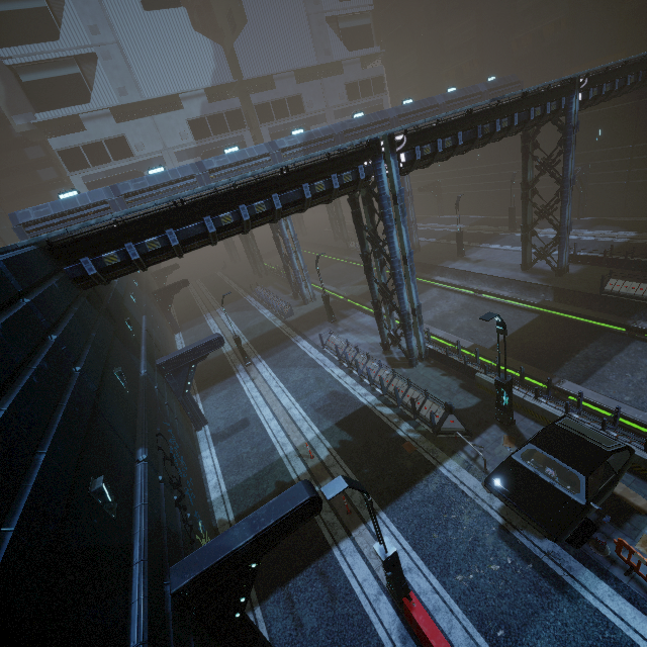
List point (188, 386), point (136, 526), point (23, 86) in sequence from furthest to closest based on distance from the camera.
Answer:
point (23, 86)
point (188, 386)
point (136, 526)

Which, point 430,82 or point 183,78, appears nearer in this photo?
point 183,78

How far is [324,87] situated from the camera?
50.2 meters

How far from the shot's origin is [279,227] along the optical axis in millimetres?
28094

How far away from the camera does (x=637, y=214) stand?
28406 mm

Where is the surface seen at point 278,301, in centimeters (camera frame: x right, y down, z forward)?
(-451, -218, 3244)

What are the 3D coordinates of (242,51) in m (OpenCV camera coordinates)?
(-11.08, -37.08, 44.03)

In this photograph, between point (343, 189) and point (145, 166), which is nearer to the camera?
point (343, 189)

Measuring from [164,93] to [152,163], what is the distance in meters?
8.68

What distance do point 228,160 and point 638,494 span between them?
2845 centimetres

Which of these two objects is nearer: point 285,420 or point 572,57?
point 285,420

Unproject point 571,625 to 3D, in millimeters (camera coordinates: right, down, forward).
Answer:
(6317, 7681, 8234)

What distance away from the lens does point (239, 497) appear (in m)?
14.3

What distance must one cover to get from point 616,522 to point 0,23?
62141mm

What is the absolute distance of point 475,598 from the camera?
918cm

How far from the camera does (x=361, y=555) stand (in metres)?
11.0

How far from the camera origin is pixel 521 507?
927cm

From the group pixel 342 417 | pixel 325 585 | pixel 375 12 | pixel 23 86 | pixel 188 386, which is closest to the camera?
pixel 325 585

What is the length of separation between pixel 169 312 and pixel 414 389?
27.2m

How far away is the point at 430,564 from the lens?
33.4 feet

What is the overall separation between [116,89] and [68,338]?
1834 inches

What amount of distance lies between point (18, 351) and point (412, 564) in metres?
11.9

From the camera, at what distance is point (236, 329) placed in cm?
3102
